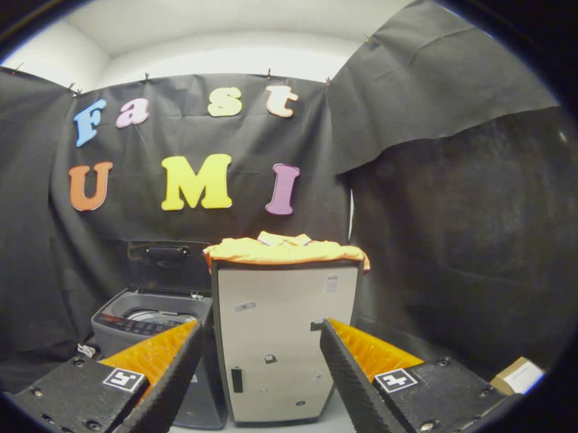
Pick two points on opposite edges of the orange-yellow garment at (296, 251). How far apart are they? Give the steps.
Real size ≈ 38.8 cm
Endpoints: (208, 247), (365, 255)
Size in pixels = sqrt((365 - 208)^2 + (255 - 247)^2) = 157 px
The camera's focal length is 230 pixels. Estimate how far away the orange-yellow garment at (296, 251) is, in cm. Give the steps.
Distance from the camera = focal length * real size / size in pixels = 230 * 38.8 / 157 = 56.8 cm
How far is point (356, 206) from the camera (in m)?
1.075
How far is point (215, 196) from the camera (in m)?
1.092
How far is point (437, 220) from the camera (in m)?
0.586
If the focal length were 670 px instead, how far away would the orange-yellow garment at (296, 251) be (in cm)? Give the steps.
Distance from the camera = focal length * real size / size in pixels = 670 * 38.8 / 157 = 165.6 cm
